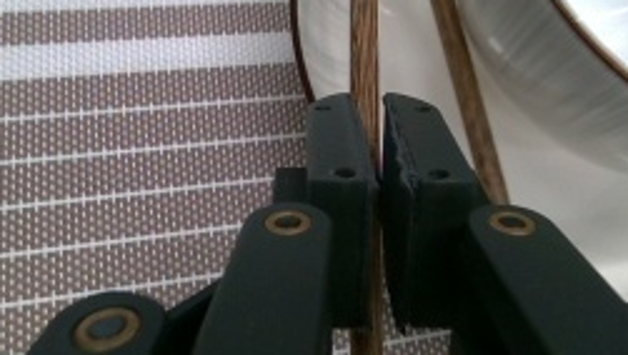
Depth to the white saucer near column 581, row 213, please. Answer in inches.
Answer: From where the picture was taken, the white saucer near column 581, row 213 is about 6.5 inches away.
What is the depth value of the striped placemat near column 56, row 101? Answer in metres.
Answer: In this image, the depth of the striped placemat near column 56, row 101 is roughly 0.156 metres.
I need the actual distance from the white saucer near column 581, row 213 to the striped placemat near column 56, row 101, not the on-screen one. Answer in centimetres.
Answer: The real-world distance between the white saucer near column 581, row 213 and the striped placemat near column 56, row 101 is approximately 16.0 centimetres.
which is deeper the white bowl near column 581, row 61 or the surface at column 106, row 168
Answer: Of the two, the white bowl near column 581, row 61 and the surface at column 106, row 168, the farther is the surface at column 106, row 168.
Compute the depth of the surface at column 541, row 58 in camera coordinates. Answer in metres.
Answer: The surface at column 541, row 58 sits 0.114 metres from the camera.
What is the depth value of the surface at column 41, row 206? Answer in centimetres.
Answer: The surface at column 41, row 206 appears at a camera distance of 14.8 centimetres.
